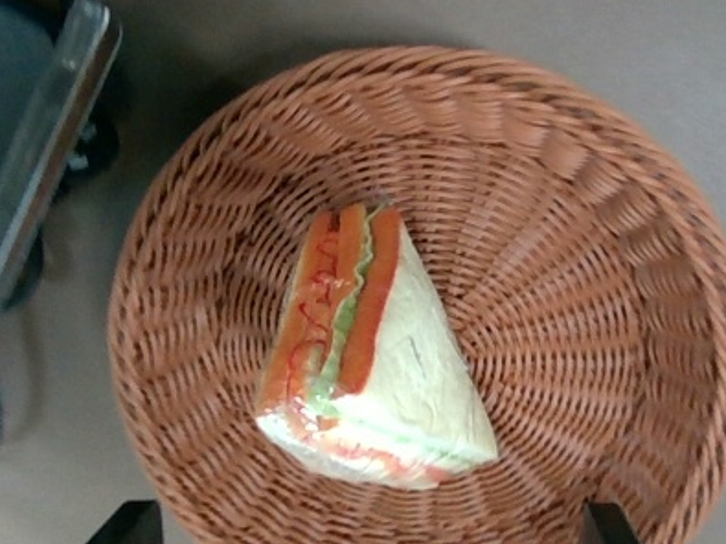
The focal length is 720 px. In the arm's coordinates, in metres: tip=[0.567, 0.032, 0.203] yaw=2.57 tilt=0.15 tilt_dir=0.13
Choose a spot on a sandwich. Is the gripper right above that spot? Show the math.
Sandwich: pixel (372, 359)
Spot straight below the gripper: (441, 312)
Gap right in the image: about -0.020 m
Gap up in the image: about 0.001 m
Image right, in the arm's axes = (cos(yaw), sin(yaw)) = (cos(2.57), sin(2.57)) = (-0.841, 0.541)
Image up, in the arm's axes = (-sin(yaw), cos(yaw)) = (-0.541, -0.841)
Move = gap right * image right + gap up * image up = -0.020 * (-0.841, 0.541) + 0.001 * (-0.541, -0.841) = (0.016, -0.012) m
Target = tip + move = (0.567, 0.032) + (0.016, -0.012) = (0.583, 0.020) m
Length of the move = sqrt(0.016^2 + (-0.012)^2) = 0.02000 m
Lined up (within 0.02 m)? 0.02000 >= 0.02, so no
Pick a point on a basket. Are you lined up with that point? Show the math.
Basket: pixel (611, 296)
Spot straight below the gripper: (441, 312)
Gap right in the image: about 0.078 m
Gap up in the image: about -0.003 m
Image right, in the arm's axes = (cos(yaw), sin(yaw)) = (cos(2.57), sin(2.57)) = (-0.841, 0.541)
Image up, in the arm's axes = (-sin(yaw), cos(yaw)) = (-0.541, -0.841)
Move = gap right * image right + gap up * image up = 0.078 * (-0.841, 0.541) + (-0.003) * (-0.541, -0.841) = (-0.064, 0.045) m
Target = tip + move = (0.567, 0.032) + (-0.064, 0.045) = (0.503, 0.077) m
Length of the move = sqrt((-0.064)^2 + 0.045^2) = 0.078 m
Lined up (within 0.02 m)? 0.078 >= 0.02, so no
